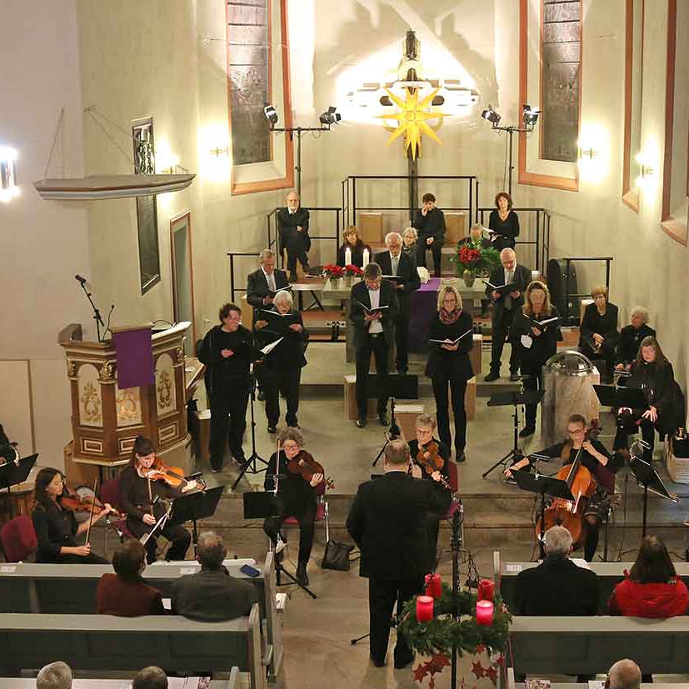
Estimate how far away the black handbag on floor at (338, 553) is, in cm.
977.3
